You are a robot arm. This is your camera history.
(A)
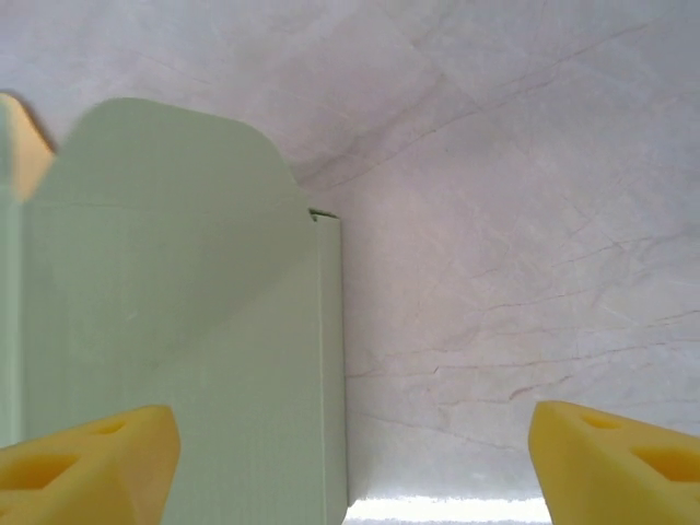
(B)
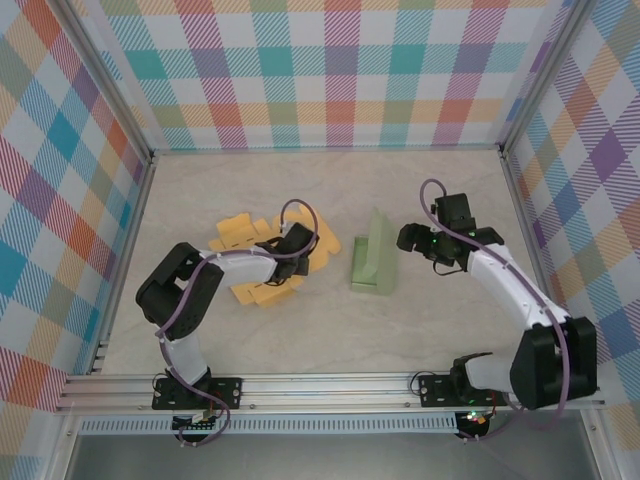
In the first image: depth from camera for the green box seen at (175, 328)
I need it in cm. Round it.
approximately 14 centimetres
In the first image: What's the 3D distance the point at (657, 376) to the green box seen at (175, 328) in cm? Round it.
approximately 19 centimetres
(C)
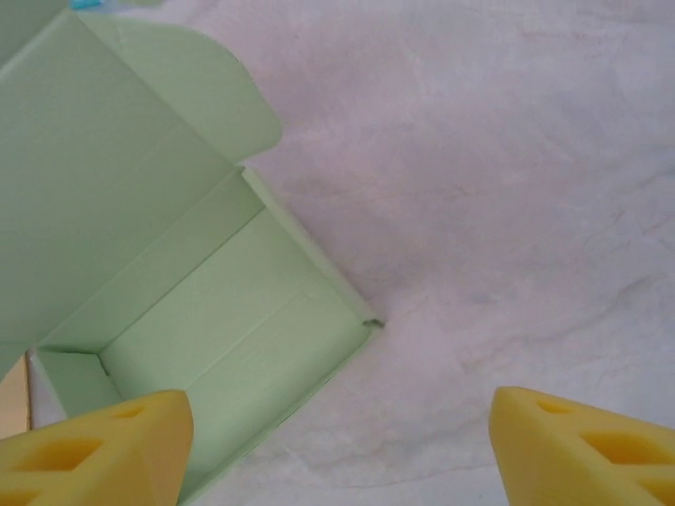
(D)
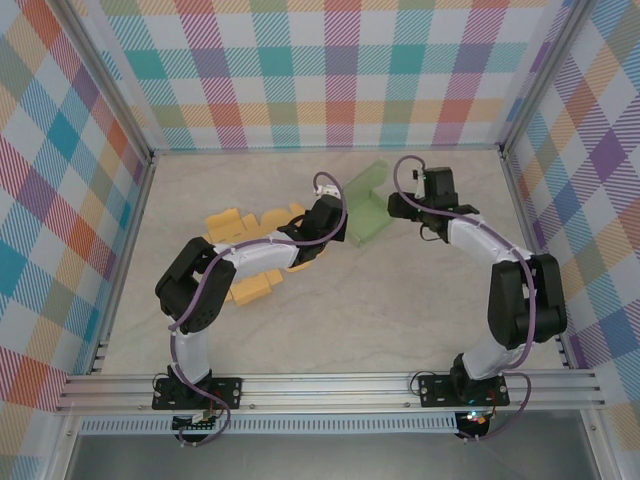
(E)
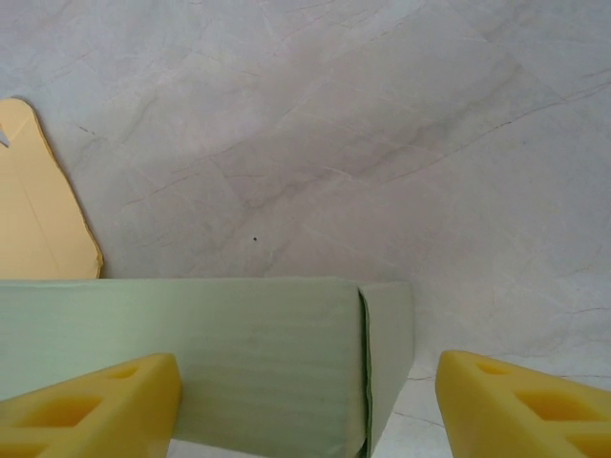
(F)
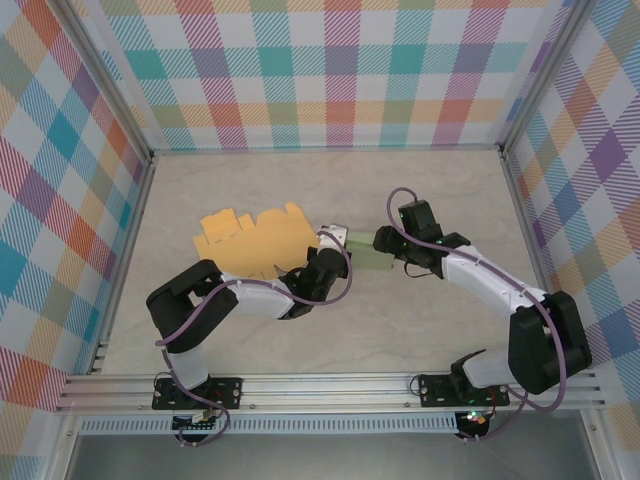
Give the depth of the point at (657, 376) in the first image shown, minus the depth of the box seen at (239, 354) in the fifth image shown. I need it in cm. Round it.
8 centimetres
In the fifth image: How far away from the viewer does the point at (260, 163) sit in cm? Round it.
approximately 22 centimetres
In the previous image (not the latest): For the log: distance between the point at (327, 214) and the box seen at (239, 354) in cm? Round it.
approximately 12 centimetres
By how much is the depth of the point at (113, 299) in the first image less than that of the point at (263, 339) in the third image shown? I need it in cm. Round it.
10 centimetres
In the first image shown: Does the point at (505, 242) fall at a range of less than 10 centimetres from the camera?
no
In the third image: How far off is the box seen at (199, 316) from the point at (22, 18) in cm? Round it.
approximately 17 centimetres
